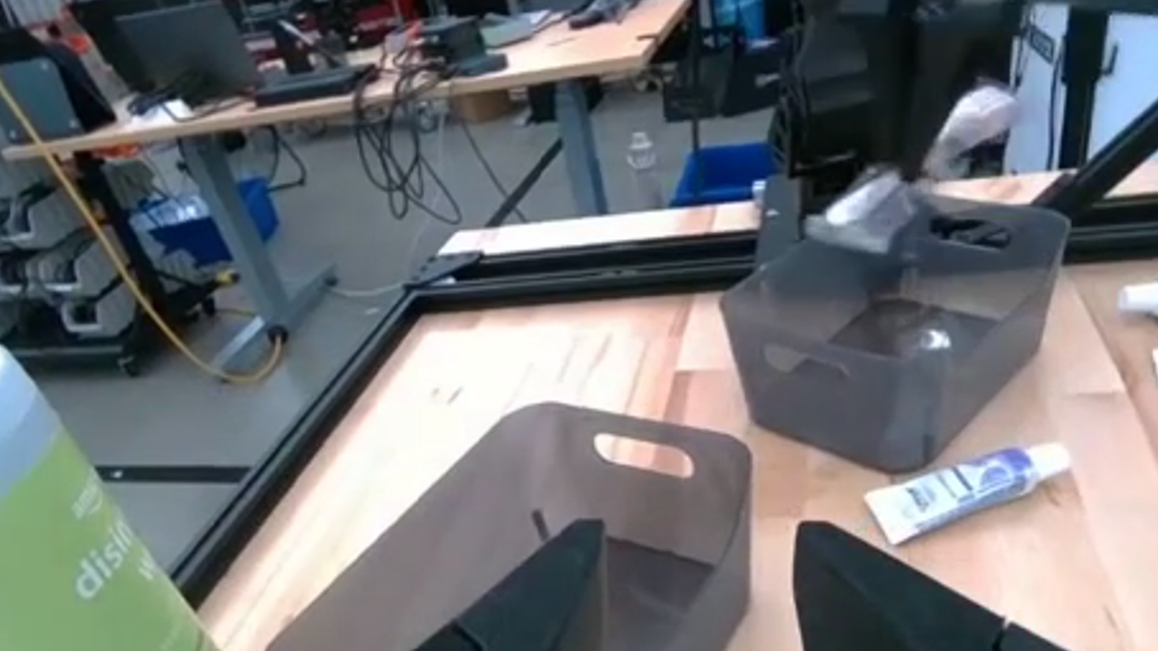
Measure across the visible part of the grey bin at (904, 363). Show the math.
Physical size ≈ 19.1 cm
Edge pixels: (746, 395), (1051, 287)
Size in the image = √((1051 - 746)² + (395 - 287)²) = 324 px
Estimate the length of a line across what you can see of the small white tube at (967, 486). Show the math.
Physical size ≈ 10.4 cm
Edge pixels: (877, 521), (1066, 449)
Size in the image = √((1066 - 877)² + (521 - 449)²) = 202 px
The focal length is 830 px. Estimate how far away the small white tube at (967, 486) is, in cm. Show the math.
Depth = focal length × physical size / size in the image = 830 × 10.4 / 202 = 42.7 cm
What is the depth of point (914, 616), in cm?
7.6
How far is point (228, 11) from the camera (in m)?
2.17
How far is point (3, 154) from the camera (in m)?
2.35
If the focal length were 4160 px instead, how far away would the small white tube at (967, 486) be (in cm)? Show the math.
Depth = focal length × physical size / size in the image = 4160 × 10.4 / 202 = 214.2 cm
